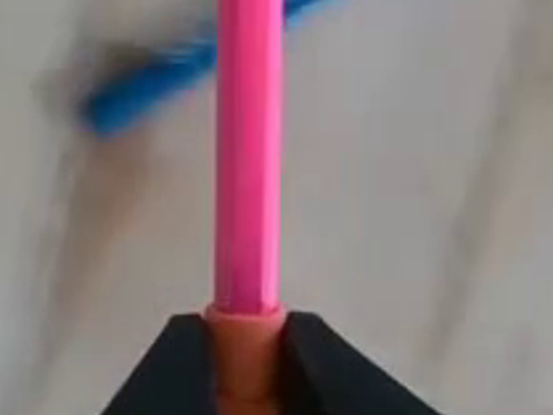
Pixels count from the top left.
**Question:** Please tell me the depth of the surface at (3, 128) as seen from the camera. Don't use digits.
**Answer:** Sixteen centimetres.

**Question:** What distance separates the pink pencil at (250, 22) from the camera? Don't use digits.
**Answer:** Ten centimetres.

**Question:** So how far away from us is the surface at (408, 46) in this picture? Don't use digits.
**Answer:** Eighteen centimetres.

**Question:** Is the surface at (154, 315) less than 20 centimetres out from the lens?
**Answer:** Yes.

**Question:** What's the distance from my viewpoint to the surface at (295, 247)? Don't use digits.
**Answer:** Eighteen centimetres.

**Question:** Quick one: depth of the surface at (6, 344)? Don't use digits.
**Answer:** Sixteen centimetres.

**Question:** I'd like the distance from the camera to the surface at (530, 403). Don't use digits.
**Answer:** Twenty centimetres.

